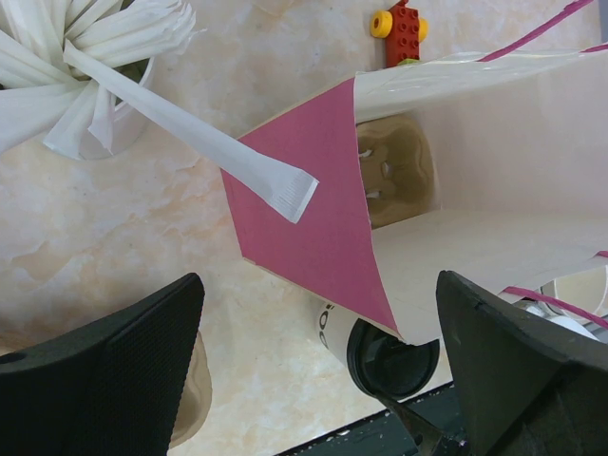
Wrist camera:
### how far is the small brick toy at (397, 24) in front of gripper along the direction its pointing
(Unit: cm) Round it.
Roughly 38 cm.

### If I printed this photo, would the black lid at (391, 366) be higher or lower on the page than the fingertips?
The black lid at (391, 366) is lower in the photo.

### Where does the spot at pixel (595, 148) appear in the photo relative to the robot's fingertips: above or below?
The spot at pixel (595, 148) appears above the robot's fingertips in the photo.

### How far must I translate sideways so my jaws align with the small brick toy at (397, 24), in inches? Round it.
That's 3 in to the right.

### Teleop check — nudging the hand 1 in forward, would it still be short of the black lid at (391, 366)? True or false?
true

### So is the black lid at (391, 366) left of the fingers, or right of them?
That's right.

